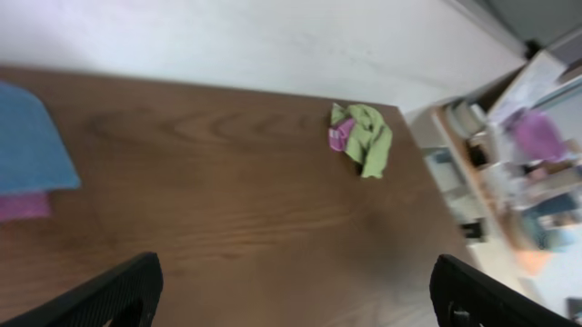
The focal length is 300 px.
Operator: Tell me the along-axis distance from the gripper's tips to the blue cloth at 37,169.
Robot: 0.236 metres.
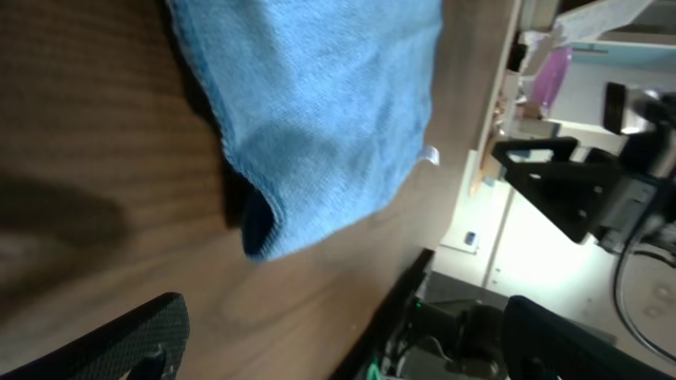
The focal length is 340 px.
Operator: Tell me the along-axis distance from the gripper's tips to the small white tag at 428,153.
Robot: 0.291 metres.
